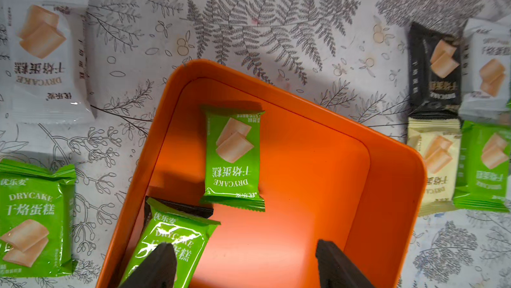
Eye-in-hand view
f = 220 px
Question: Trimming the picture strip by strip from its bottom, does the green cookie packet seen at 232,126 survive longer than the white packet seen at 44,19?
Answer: no

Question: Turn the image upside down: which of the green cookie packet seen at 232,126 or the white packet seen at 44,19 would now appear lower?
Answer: the white packet

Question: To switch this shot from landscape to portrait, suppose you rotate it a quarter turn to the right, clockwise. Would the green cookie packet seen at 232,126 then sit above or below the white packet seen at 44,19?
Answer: below

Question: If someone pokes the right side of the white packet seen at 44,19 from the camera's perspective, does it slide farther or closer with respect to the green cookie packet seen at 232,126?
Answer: farther

